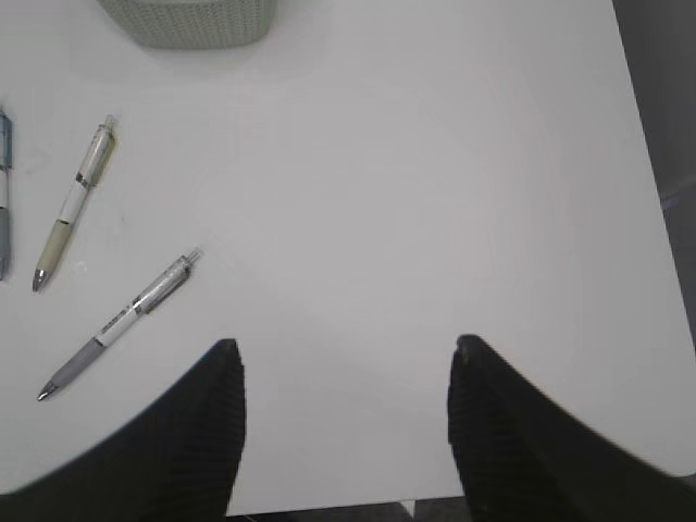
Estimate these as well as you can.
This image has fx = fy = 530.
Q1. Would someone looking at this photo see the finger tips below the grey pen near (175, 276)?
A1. Yes.

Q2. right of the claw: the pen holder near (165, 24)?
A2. no

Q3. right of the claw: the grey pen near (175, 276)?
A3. no

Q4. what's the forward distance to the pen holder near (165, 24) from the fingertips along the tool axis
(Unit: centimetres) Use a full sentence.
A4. Ignoring sideways offset, the pen holder near (165, 24) is ahead of the fingertips along the gripper's axis by 35.1 centimetres.

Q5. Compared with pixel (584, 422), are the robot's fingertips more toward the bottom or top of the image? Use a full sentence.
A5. The robot's fingertips are closer to the top edge than pixel (584, 422).

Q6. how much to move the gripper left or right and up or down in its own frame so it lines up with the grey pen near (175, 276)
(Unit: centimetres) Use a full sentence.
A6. Aligning the claw with the grey pen near (175, 276) in the gripper's frame takes 12.3 centimetres left and 11.8 centimetres down.

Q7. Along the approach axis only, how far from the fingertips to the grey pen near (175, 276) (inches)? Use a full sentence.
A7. For the fingertips to be even with the grey pen near (175, 276), the arm must advance 10.2 inches.

